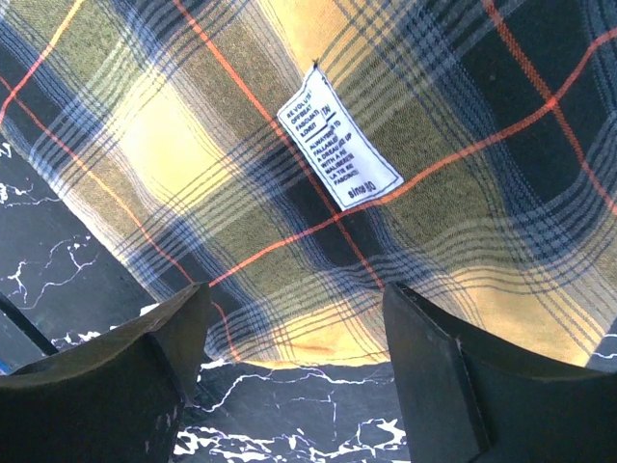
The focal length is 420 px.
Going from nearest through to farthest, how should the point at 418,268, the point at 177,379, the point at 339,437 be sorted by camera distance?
the point at 177,379 → the point at 418,268 → the point at 339,437

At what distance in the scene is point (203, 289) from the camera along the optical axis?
0.141m

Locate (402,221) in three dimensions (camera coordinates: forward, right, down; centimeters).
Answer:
(15.2, 3.4, -0.4)

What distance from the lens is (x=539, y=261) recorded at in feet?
0.439

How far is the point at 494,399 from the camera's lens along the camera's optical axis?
6.5 cm

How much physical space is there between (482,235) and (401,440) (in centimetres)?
17.1

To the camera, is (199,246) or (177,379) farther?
(199,246)

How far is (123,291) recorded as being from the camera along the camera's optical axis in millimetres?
256

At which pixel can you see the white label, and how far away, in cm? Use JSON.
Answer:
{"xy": [338, 149], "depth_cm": 14.8}

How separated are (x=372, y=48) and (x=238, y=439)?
285mm

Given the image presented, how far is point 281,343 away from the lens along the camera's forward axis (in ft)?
0.759

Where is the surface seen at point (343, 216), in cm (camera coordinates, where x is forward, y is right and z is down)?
(17.2, 1.4, -0.6)

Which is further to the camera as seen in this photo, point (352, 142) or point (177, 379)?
point (352, 142)

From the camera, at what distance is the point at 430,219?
0.475 ft

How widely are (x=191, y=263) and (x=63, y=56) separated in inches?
4.42

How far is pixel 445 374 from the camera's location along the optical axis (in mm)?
86

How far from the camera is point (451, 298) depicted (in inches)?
6.36

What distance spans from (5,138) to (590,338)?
0.289 metres
